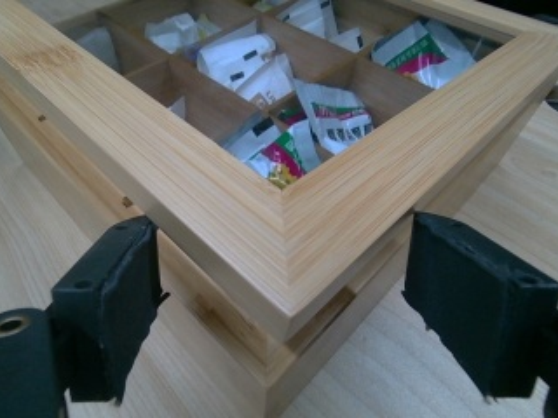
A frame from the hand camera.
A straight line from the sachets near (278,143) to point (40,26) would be 0.110 m long.
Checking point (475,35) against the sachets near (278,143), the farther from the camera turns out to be point (475,35).
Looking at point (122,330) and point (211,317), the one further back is point (211,317).
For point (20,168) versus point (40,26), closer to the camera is point (40,26).
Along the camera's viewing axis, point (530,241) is 0.226 m out.
